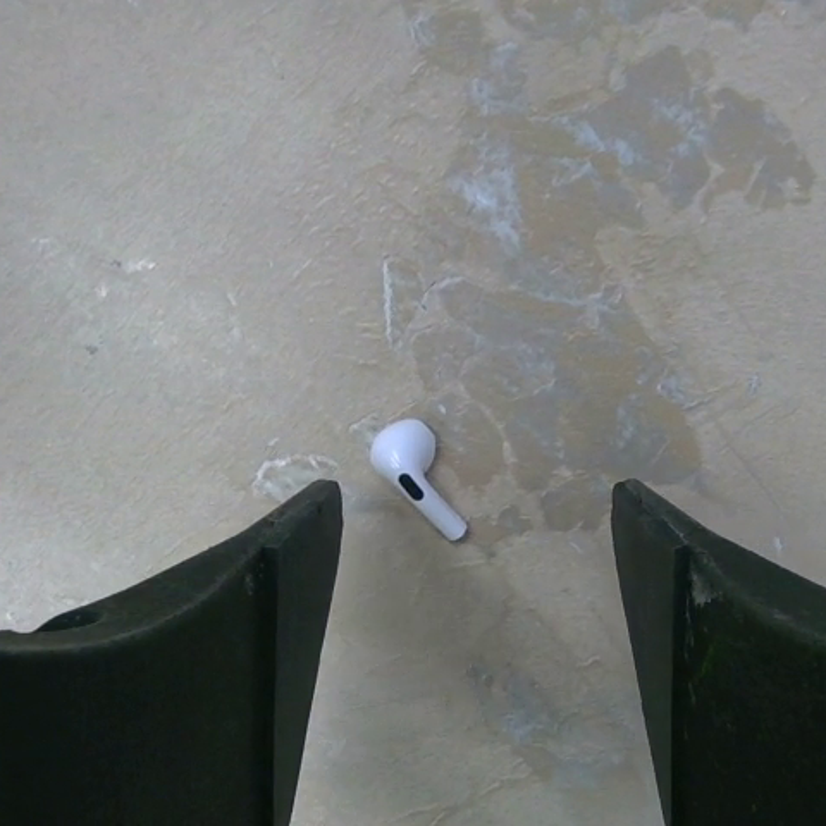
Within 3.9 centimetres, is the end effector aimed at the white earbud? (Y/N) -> Y
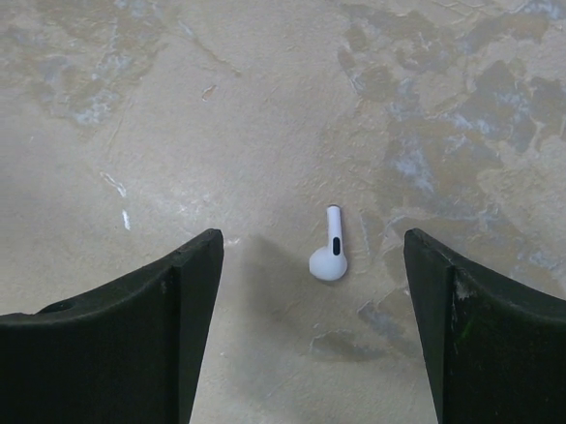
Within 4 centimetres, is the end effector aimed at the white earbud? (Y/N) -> Y
